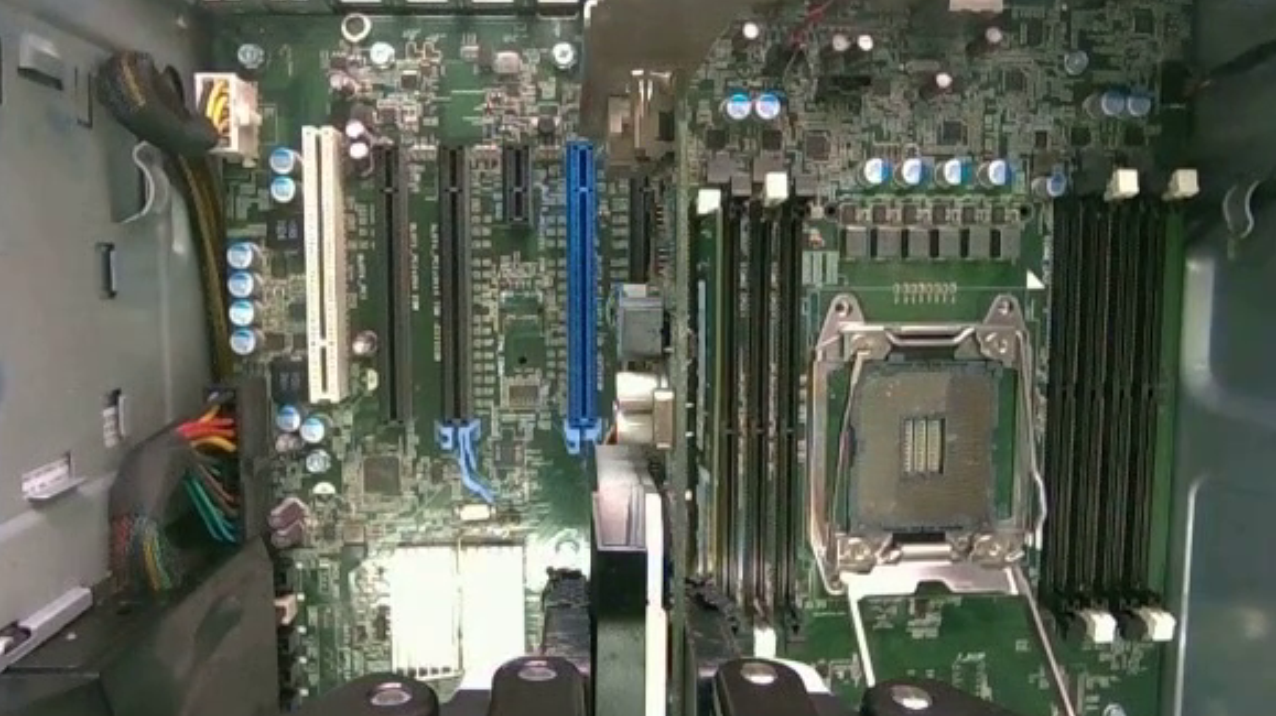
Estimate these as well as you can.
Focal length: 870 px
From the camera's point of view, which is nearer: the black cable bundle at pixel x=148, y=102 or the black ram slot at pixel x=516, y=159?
The black cable bundle.

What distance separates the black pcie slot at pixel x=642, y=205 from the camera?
~284 millimeters.

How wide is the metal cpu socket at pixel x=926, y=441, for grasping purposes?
~55 millimeters.

